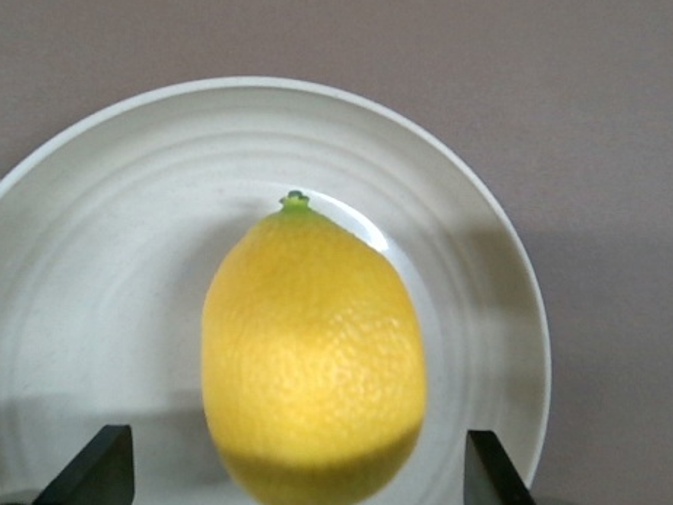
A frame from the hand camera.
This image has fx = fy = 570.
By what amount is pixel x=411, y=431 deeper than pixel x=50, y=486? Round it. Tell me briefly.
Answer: Looks like 3 centimeters.
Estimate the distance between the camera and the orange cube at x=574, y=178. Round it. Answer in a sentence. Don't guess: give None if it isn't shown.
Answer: None
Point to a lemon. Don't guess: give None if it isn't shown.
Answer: x=313, y=361
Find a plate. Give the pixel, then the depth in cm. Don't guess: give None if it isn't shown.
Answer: x=25, y=325, 16 centimeters
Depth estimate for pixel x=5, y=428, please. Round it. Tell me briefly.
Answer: Close to 16 centimeters.
